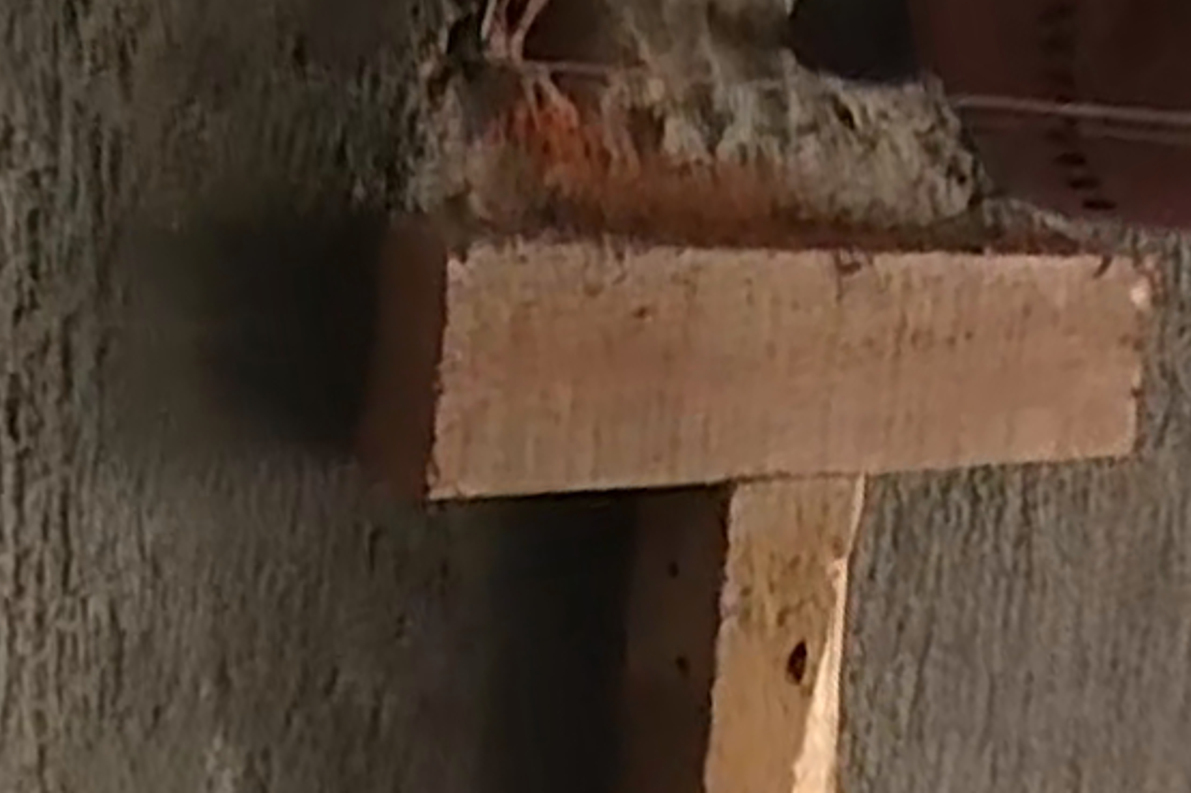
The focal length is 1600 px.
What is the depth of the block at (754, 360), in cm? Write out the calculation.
Opposite edges: (376, 360), (1138, 395)
Actual size: about 19.4 cm
Apparent size = sqrt((1138 - 376)^2 + (395 - 360)^2) = 763 px
Depth = focal length * actual size / apparent size = 1600 * 19.4 / 763 = 40.7 cm
